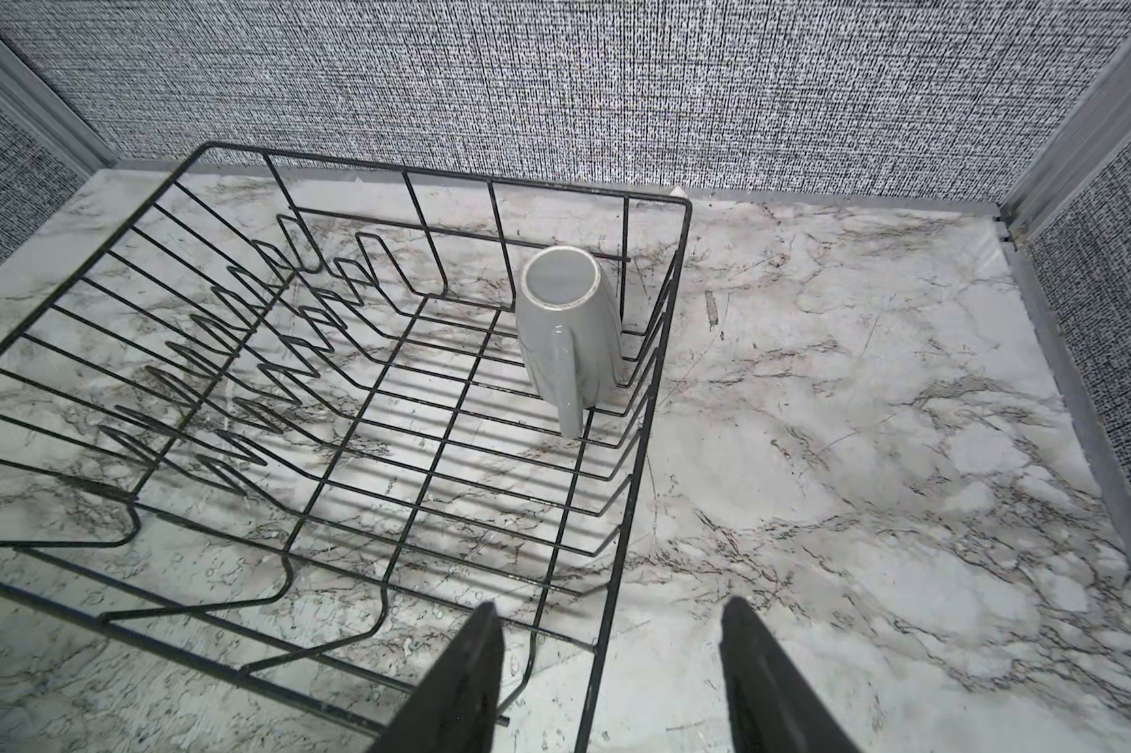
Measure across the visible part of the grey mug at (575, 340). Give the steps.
Real size ≈ 7.1 cm
Opposite edges: (523, 350), (622, 332)
Apparent size = sqrt((622 - 523)^2 + (350 - 332)^2) = 101 px
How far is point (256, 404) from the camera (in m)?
0.399
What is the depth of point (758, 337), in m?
0.407
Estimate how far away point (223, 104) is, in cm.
55.2
